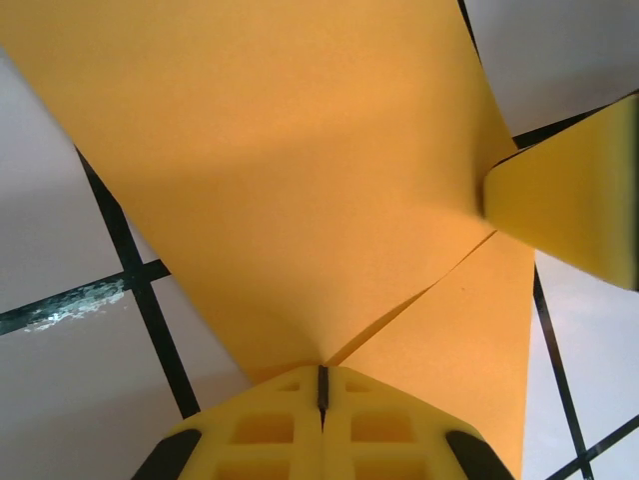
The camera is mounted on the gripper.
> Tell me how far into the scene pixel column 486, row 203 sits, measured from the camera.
Approx. 10.5cm.
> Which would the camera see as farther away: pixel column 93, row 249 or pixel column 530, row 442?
Pixel column 530, row 442.
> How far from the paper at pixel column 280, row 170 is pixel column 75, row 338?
Approx. 5.6cm.
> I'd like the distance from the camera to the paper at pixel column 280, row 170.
Approx. 9.2cm.
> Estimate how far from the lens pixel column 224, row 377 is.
Approx. 8.9cm.
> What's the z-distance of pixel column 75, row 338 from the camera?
Approx. 8.0cm.
